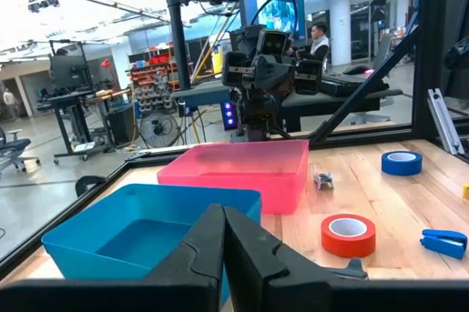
Operator: If the red tape roll were slid straight toward the blue stapler, would it move right or left across the image?
Robot: Right.
Operator: Would choosing the red tape roll be an error if the request was for whichever of the red tape roll and the blue stapler is further left in the image?
Robot: No.
